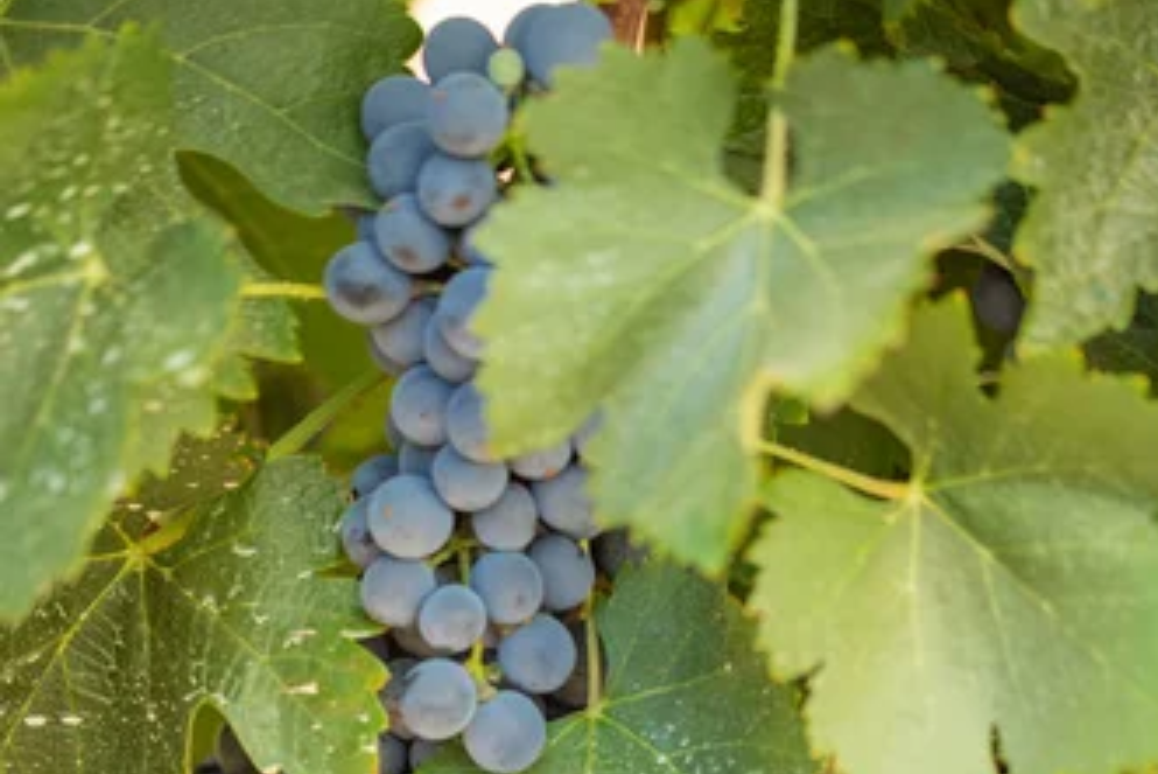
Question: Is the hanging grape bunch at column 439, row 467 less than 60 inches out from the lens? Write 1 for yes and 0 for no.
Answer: 1

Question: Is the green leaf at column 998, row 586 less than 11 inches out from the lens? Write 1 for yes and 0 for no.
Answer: 0

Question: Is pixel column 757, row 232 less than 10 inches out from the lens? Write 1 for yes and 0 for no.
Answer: 0

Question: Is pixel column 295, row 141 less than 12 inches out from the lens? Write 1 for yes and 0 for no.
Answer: 0

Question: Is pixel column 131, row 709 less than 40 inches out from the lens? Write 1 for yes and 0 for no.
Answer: 1

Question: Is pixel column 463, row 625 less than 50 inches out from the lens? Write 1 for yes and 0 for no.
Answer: 1

